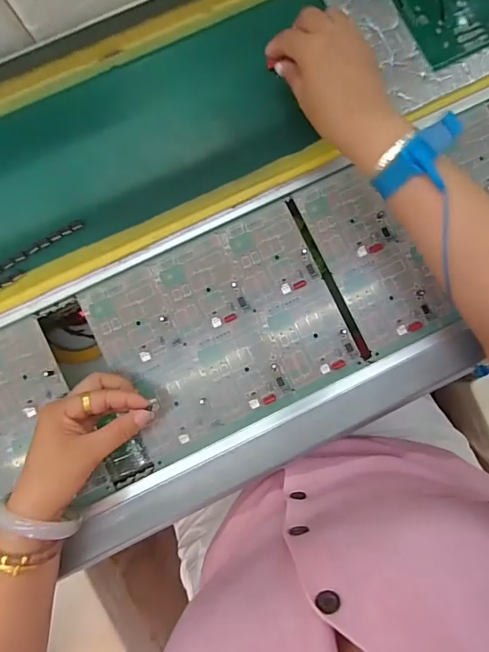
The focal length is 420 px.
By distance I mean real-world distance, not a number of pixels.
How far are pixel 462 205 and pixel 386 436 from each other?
0.30m

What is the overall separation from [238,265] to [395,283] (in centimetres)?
15.3

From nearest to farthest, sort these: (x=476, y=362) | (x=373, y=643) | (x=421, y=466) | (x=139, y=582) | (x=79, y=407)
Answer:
(x=373, y=643)
(x=79, y=407)
(x=476, y=362)
(x=421, y=466)
(x=139, y=582)

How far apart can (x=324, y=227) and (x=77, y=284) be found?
0.24 metres

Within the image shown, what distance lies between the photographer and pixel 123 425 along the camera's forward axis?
34.4 cm

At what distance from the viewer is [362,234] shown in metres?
0.40

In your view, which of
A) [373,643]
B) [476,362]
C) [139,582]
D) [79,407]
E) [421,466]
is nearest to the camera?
[373,643]

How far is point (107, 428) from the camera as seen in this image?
0.34 m

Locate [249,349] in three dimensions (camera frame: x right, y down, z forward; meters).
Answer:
(0.006, 0.022, 0.399)

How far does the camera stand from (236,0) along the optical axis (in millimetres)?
412

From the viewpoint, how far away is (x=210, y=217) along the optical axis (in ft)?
1.33

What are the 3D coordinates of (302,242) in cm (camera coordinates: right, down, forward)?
(5.7, -8.0, 40.4)

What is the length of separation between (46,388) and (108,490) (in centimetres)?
11.0

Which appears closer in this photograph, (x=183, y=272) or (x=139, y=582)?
(x=183, y=272)

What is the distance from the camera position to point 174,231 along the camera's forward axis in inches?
16.07

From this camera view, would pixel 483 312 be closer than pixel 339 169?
Yes

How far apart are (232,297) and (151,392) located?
117 millimetres

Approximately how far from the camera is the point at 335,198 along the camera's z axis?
40.5cm

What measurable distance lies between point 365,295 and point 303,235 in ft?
0.27

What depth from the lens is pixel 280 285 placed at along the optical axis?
40.0 cm

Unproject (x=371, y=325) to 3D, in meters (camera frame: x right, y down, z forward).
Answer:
(0.123, 0.000, 0.397)

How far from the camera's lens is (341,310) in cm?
39.8
